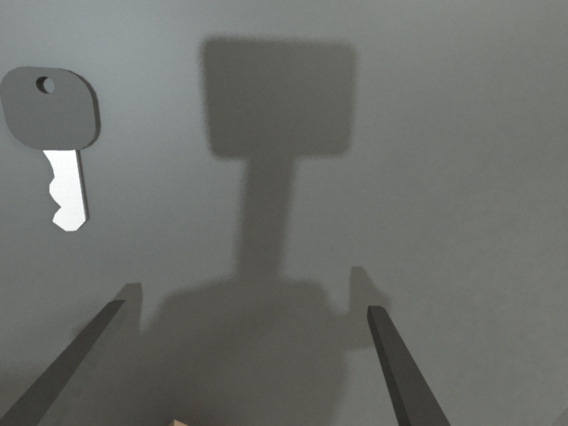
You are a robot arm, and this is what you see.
Lining the jaws up with the key located at 54,129 requires a translation of 48 millimeters to the left and 51 millimeters up.
Lining the jaws up with pixel 510,26 requires a translation of 83 millimeters to the right and 77 millimeters up.
Looking through the wrist camera, the vertical separation between the gripper's forward line and pixel 429,321 is 37 millimeters down.
Horizontally, pixel 539,186 is offset from the gripper to the right.
